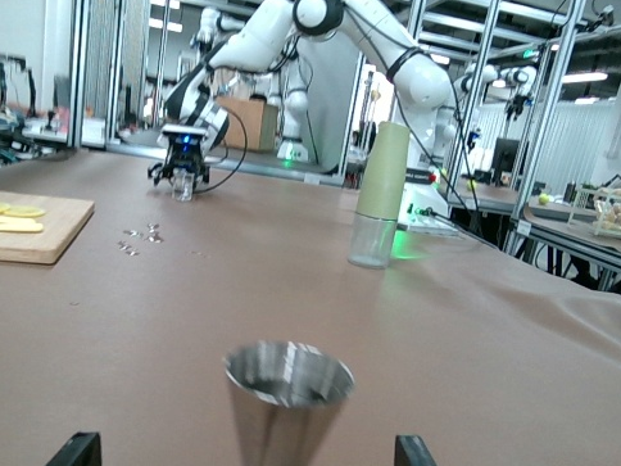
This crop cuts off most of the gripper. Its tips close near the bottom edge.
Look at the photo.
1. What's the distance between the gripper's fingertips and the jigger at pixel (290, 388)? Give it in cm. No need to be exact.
3
